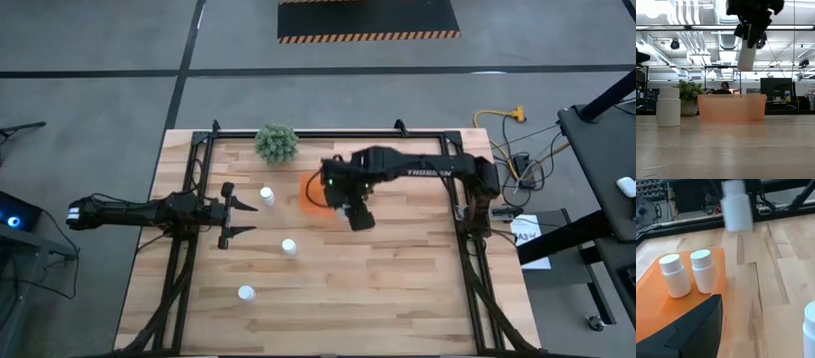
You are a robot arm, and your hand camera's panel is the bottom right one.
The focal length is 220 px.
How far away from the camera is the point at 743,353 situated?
0.872 ft

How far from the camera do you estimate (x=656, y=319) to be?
0.257 m

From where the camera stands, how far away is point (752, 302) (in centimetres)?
33.9

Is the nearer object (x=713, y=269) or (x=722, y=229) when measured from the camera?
(x=713, y=269)

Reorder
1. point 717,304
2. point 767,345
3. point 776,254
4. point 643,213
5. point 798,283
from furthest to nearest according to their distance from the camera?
1. point 643,213
2. point 776,254
3. point 798,283
4. point 767,345
5. point 717,304

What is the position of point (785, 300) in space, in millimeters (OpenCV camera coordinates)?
(90, 48, 327)

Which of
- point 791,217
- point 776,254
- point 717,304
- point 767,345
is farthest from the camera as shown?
point 791,217

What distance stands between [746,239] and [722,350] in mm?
325

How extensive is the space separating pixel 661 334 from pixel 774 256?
0.392 m

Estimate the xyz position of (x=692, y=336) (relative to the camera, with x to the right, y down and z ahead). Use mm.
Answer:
(-10, 20, 67)

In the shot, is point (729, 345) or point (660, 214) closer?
point (729, 345)

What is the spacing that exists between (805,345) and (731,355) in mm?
91

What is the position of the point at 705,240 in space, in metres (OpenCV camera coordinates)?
(-0.051, -0.075, 0.601)

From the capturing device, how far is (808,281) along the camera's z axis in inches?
13.86

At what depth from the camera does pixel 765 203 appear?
0.696 metres

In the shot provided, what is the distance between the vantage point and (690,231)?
0.703 metres

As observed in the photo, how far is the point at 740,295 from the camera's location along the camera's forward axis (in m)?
0.359

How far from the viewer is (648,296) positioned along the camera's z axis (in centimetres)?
35.9

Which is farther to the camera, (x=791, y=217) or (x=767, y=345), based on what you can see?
(x=791, y=217)

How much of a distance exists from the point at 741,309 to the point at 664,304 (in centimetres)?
13.6

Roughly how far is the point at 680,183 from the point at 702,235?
426 mm

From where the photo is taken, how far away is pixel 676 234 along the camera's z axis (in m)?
0.695

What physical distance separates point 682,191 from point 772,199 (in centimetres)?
40.0
